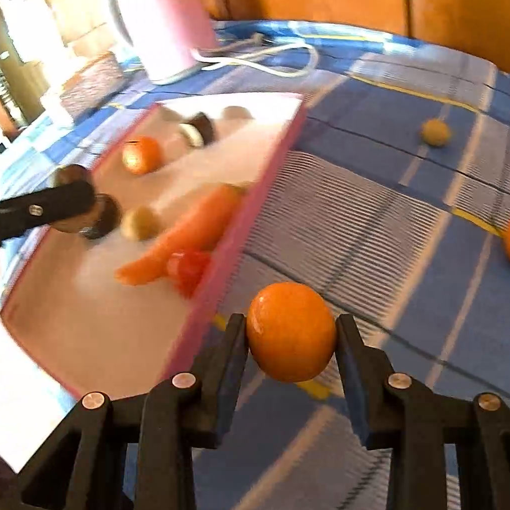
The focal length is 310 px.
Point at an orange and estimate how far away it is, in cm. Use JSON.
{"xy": [290, 323], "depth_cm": 10.5}
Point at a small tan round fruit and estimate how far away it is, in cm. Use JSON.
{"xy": [140, 224], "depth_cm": 21.2}
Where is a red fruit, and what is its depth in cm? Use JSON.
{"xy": [187, 266], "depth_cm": 17.3}
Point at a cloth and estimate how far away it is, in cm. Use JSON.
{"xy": [390, 224], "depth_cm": 20.2}
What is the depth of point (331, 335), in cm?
10.8
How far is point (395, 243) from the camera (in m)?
0.191
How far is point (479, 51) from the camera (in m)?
0.323
